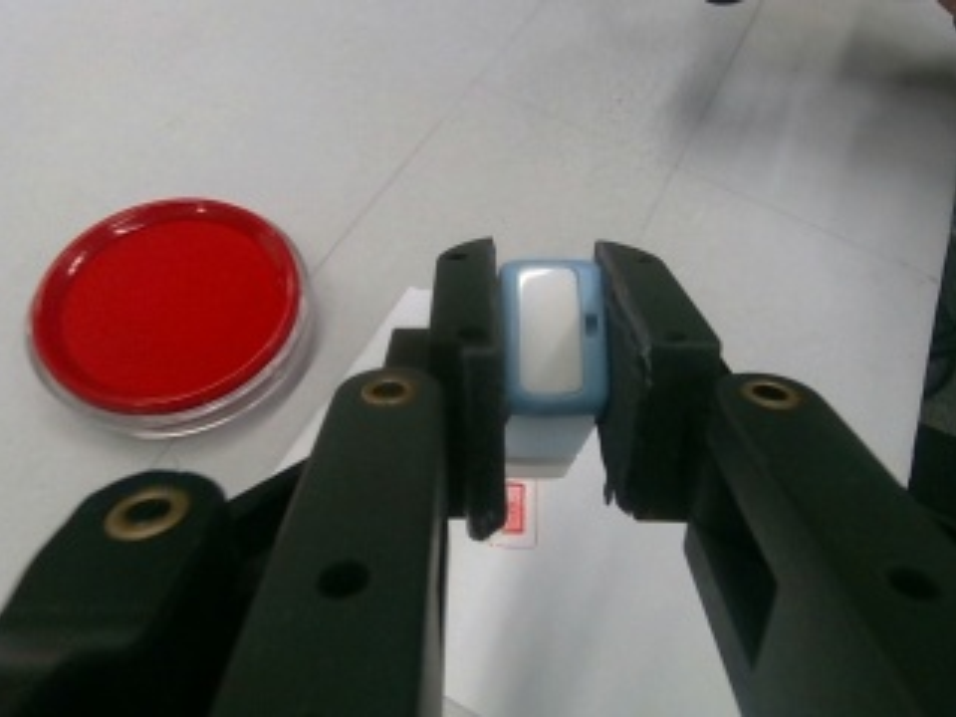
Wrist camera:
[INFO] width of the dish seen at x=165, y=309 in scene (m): 0.07
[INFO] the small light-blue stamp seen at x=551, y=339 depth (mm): 103
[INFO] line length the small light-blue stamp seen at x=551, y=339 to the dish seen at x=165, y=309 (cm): 14
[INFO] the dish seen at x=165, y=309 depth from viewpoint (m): 0.19
